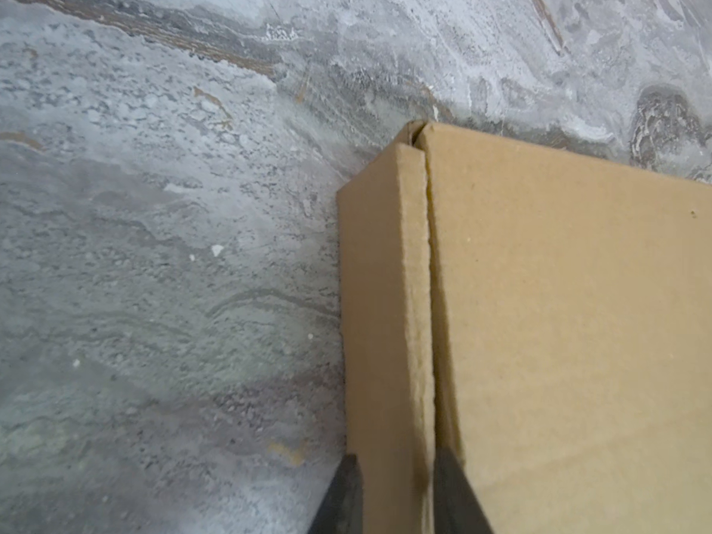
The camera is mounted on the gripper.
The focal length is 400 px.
[request] How far is the cardboard at (637, 416) laterally from where the fingertips are, in centimeters?
[reply] 8.5 right
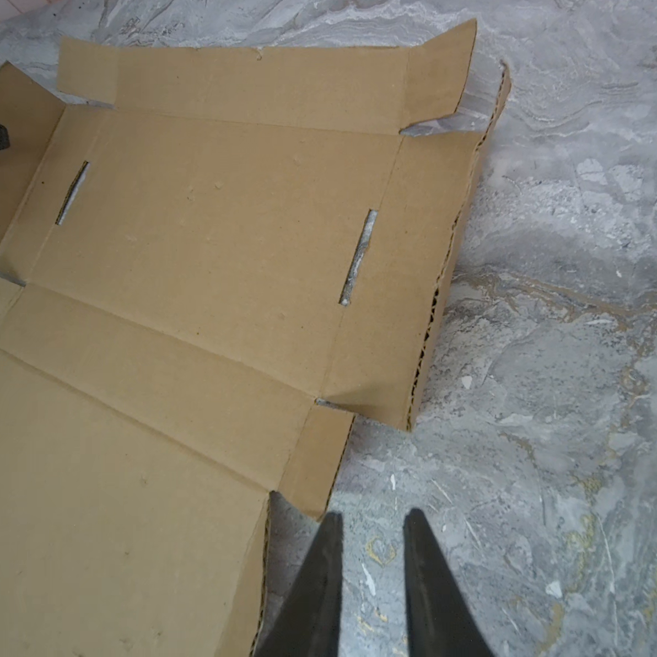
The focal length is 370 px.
[request] How far is the cardboard at (167, 389) laterally from where the fingertips are, in centimeters?
[reply] 12.4 left
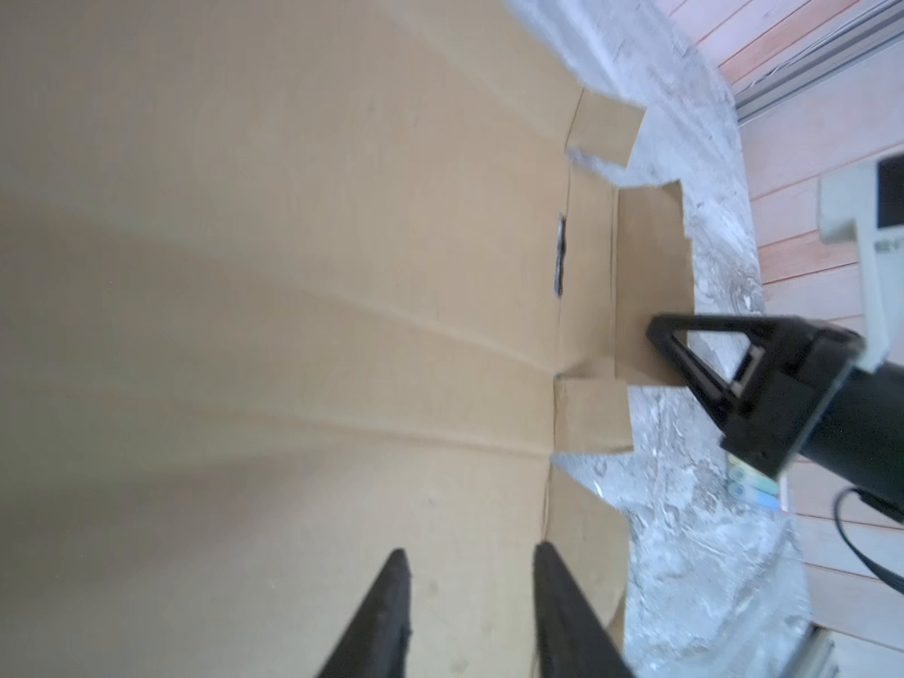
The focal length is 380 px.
[request] How far is the cardboard at (261, 335) laterally from where the fingertips are, in centimeters?
[reply] 8.1 left
